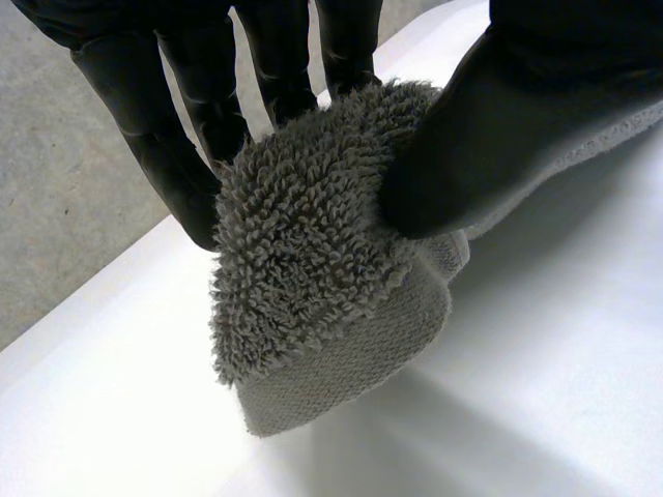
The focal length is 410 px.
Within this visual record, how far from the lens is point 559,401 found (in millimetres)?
193

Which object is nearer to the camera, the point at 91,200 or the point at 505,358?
the point at 505,358

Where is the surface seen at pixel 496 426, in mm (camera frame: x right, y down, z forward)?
(80, 85, 196)

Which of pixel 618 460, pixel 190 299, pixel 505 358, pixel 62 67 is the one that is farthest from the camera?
pixel 62 67

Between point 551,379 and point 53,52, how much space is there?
71.0 cm

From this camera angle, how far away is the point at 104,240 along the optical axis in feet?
2.127

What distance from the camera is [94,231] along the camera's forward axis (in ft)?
2.096

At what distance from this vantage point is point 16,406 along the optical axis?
0.424 m

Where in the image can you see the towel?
(311, 268)

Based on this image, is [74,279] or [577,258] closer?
[577,258]

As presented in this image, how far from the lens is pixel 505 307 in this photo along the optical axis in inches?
9.53

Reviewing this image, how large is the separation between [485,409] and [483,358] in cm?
2.9

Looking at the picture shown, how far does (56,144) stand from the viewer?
589 mm

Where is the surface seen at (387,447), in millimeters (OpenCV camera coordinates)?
(29, 102, 210)

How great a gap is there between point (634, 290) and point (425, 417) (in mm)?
133

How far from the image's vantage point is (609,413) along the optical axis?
181 millimetres

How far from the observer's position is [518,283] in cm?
25.1

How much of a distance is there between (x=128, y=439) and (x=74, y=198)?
0.457 meters
